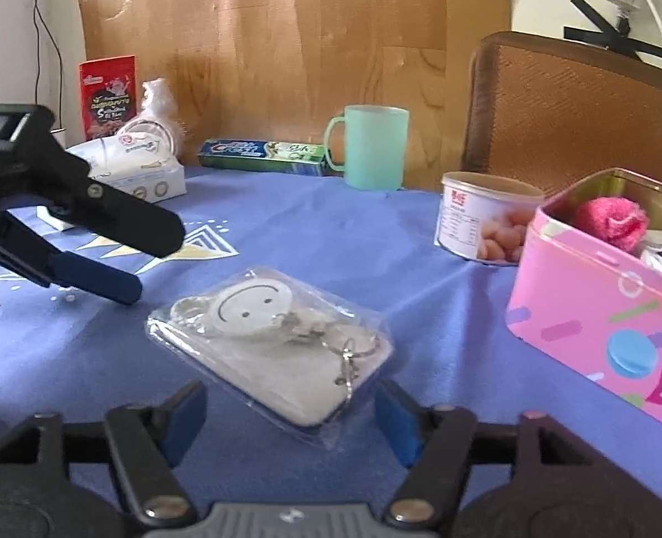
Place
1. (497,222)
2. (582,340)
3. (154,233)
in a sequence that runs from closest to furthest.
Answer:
(154,233), (582,340), (497,222)

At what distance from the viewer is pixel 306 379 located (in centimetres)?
14.1

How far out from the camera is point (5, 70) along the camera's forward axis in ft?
1.85

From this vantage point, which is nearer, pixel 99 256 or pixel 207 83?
pixel 99 256

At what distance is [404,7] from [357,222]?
33.5 centimetres

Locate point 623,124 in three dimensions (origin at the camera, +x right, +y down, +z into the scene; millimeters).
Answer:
(375, -186, 405)

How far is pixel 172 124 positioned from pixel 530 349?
0.52m

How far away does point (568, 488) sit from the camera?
0.06m

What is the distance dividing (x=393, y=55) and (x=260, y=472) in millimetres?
528

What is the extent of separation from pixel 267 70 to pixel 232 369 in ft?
1.77

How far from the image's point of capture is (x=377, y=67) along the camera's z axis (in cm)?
51.7

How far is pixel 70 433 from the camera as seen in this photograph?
72mm

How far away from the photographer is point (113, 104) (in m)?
0.52

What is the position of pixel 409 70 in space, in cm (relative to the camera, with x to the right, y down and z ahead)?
(11.0, -26.6, 50.5)

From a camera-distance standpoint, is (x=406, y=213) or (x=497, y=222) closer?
(x=497, y=222)

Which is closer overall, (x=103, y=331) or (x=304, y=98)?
(x=103, y=331)

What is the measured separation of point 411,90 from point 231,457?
1.685ft

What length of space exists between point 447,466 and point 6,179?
14.4 centimetres

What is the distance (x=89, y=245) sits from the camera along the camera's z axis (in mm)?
296

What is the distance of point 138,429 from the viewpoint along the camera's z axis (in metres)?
0.07

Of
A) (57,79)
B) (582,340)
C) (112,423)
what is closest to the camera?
(112,423)

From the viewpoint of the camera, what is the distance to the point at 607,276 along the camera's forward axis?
0.16m

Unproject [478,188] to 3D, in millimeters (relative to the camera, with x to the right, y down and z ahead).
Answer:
(102, -56, 270)
